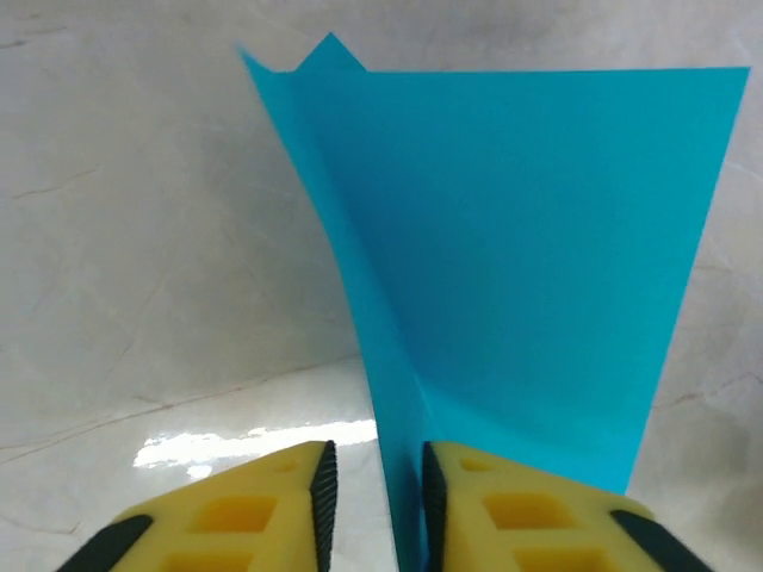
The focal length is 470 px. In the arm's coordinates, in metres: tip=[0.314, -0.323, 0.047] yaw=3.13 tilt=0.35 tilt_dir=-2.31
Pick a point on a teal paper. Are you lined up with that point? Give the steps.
Teal paper: pixel (513, 217)
Where the gripper would land: (351, 405)
Gap right in the picture ~ 0.040 m
Gap up in the picture ~ 0.046 m
Picture right, in the arm's axes = (cos(yaw), sin(yaw)) = (cos(3.13), sin(3.13)) = (-1.000, 0.012)
Picture up, in the arm's axes = (-sin(yaw), cos(yaw)) = (-0.012, -1.000)
Move = gap right * picture right + gap up * picture up = 0.040 * (-1.000, 0.012) + 0.046 * (-0.012, -1.000) = (-0.041, -0.046) m
Target = tip + move = (0.314, -0.323) + (-0.041, -0.046) = (0.273, -0.369) m
Distance to move = sqrt((-0.041)**2 + (-0.046)**2) = 0.062 m
Lined up (within 0.02 m)? 0.062 >= 0.02, so no
